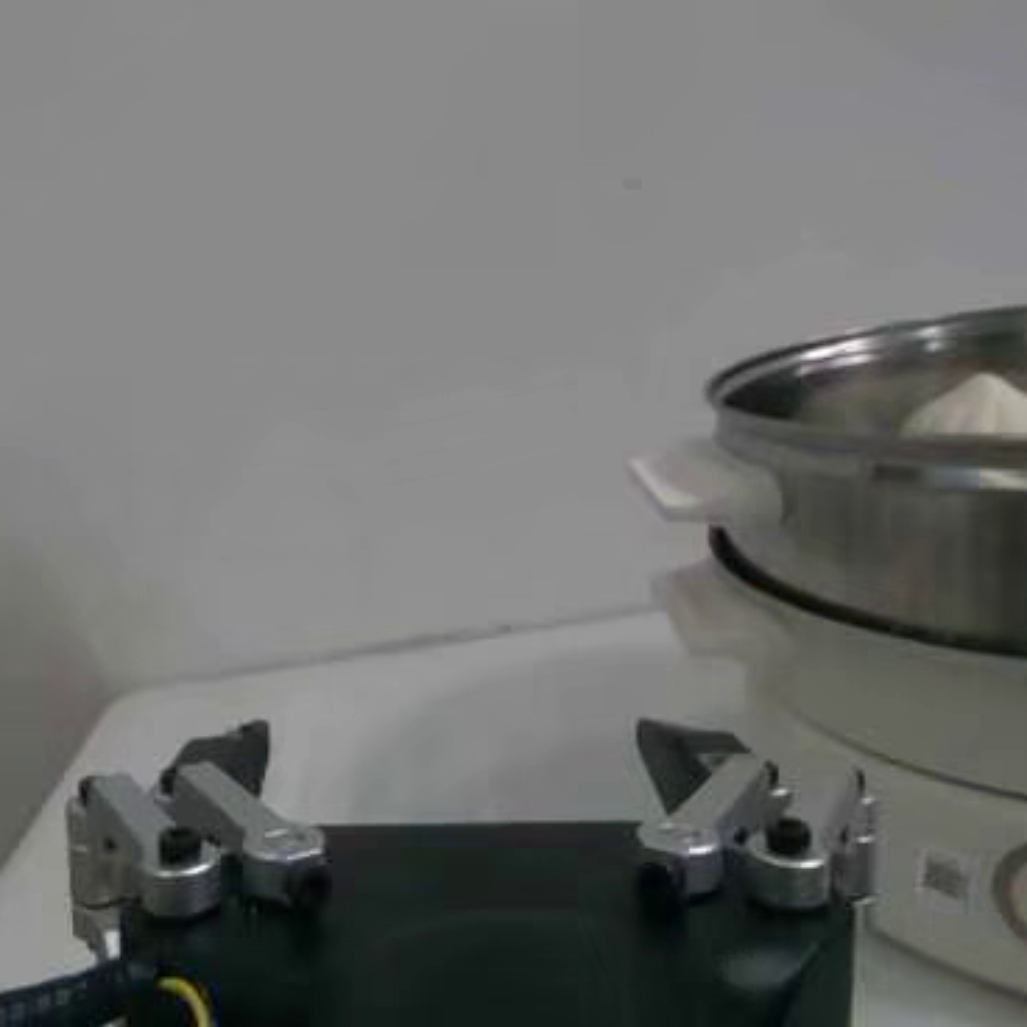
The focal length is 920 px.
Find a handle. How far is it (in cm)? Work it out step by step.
Location: (713, 489)
Edge pixels: (637, 482), (774, 482)
Size in pixels = 774 - 637 = 137 px
Real size ~ 5.5 cm
Depth = focal length * real size / size in pixels = 920 * 5.5 / 137 = 36.9 cm
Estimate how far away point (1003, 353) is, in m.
0.49
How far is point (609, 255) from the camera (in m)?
0.66
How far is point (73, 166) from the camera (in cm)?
63.1
